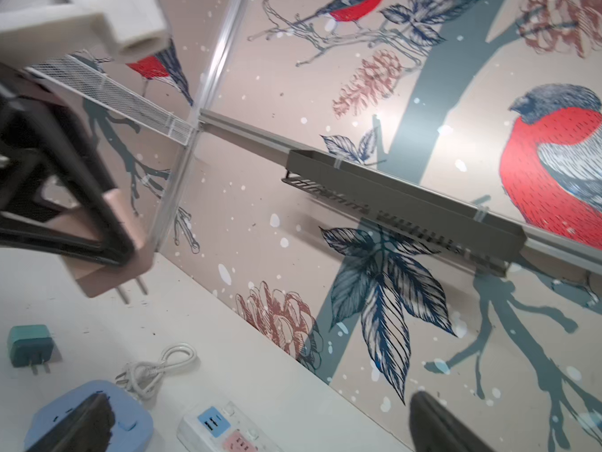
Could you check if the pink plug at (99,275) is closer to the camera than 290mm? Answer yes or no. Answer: yes
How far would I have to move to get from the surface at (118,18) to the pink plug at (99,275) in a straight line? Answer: roughly 120mm
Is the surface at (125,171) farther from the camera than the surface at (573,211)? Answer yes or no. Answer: yes
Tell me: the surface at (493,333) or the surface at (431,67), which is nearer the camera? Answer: the surface at (493,333)
